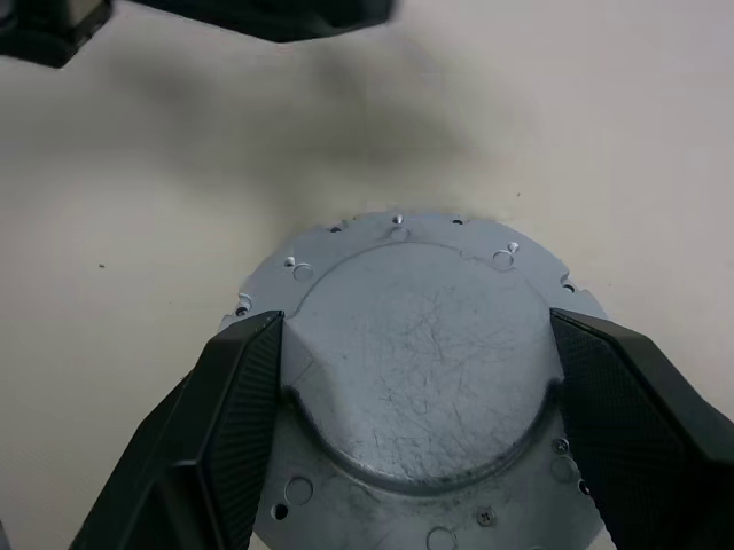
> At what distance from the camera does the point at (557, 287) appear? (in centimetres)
It's 10.8 centimetres away.
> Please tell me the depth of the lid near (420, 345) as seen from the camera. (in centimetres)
Roughly 9.4 centimetres.
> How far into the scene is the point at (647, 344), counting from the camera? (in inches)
The depth is 2.9 inches.
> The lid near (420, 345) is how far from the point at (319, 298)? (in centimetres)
Around 2.5 centimetres.
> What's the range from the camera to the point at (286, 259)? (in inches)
I'd estimate 4.5 inches.
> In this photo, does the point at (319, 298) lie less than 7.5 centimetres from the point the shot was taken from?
No
